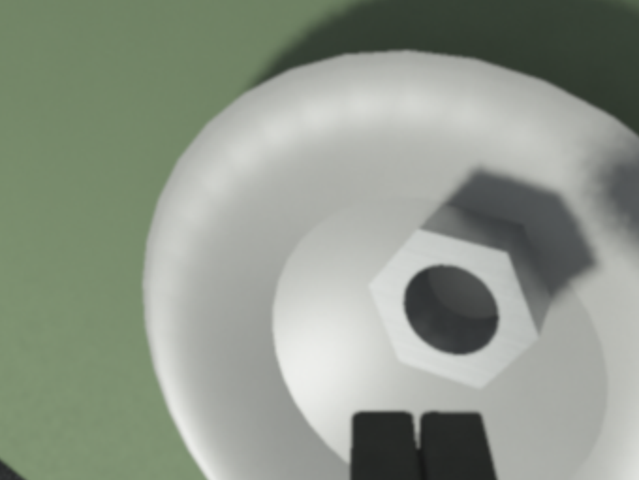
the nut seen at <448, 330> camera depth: 14.2 cm.
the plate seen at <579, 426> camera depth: 14.6 cm.
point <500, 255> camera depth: 12.0 cm.
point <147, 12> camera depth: 16.8 cm.
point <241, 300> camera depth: 17.7 cm.
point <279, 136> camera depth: 14.6 cm.
